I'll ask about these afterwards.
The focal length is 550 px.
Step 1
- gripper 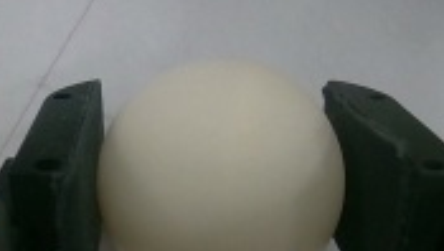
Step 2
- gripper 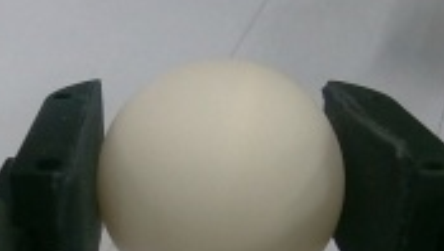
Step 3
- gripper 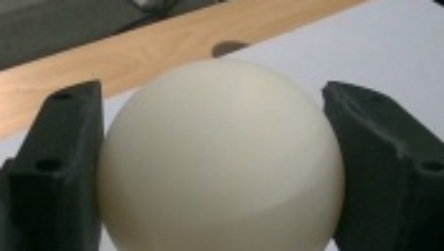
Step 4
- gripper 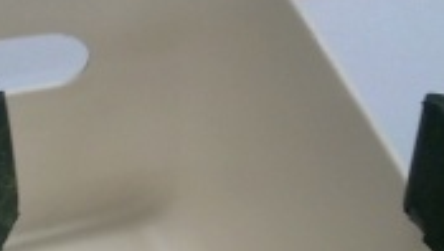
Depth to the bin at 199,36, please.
18.2 centimetres
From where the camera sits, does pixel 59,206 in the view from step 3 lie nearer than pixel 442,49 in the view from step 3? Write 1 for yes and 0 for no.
1
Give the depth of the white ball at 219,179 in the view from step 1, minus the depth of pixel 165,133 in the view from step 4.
-15.9 centimetres
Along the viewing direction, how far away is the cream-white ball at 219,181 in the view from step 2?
7.0 centimetres
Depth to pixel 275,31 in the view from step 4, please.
15.7 centimetres
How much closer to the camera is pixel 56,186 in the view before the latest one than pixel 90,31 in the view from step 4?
10.5 centimetres
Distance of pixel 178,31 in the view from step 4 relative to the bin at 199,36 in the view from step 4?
0.7 centimetres
